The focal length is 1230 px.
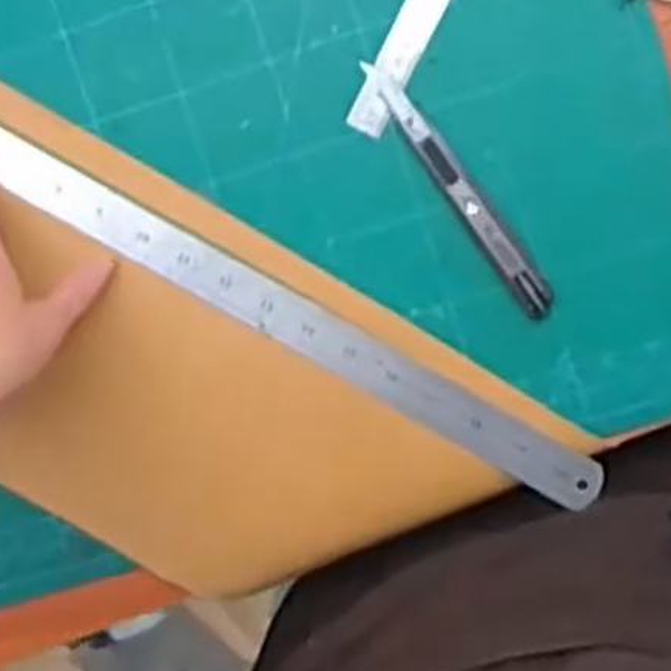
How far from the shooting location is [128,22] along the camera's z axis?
0.633m

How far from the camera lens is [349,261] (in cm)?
64.8

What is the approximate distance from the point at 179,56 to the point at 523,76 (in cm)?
17.8

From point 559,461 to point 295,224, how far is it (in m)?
0.185

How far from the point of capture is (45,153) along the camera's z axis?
0.653m

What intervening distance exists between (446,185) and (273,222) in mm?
94

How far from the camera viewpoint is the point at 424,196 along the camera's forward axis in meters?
0.633

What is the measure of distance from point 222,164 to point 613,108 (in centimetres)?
20.3

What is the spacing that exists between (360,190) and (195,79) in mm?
104

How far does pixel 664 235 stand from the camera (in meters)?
0.628

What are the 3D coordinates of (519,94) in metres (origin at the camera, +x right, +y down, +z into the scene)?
(0.094, -0.123, 0.624)

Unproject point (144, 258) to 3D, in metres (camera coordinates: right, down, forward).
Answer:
(-0.102, -0.041, 0.656)

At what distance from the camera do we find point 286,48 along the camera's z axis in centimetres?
62.6

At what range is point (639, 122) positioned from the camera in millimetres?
619

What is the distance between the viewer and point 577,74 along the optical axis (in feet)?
2.029

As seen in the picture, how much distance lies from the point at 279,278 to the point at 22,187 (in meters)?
0.147

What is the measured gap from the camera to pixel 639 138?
0.620m

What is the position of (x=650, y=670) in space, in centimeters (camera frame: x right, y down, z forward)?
(11.5, 12.1, 46.2)
